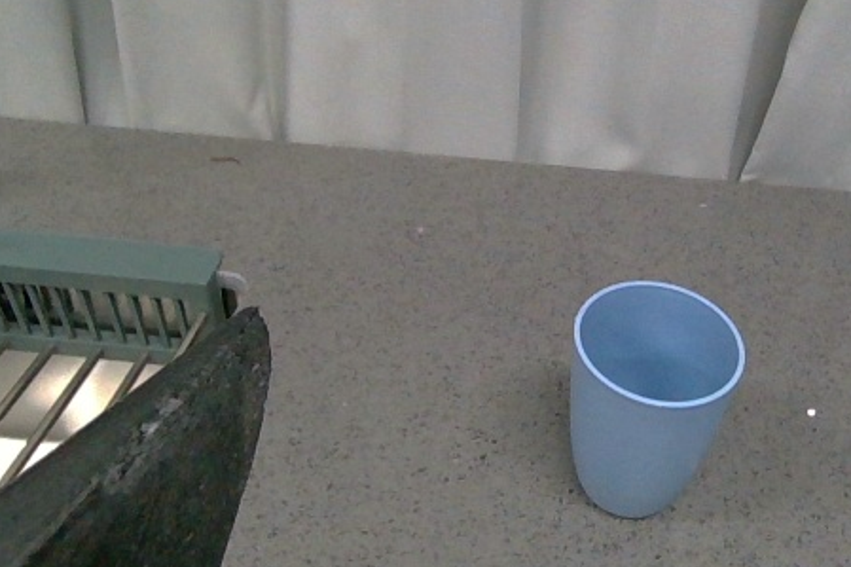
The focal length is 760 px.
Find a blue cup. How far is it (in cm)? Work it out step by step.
Position in the image: (658, 355)
Edges: (657, 283), (657, 511)
Span in pixels = 511 - 283 = 228 px
Physical span ≈ 11.1 cm
Depth = focal length × physical span / span in pixels = 760 × 11.1 / 228 = 37.0 cm
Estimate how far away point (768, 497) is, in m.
0.400
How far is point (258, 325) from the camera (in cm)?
9.7
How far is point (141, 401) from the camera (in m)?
0.079
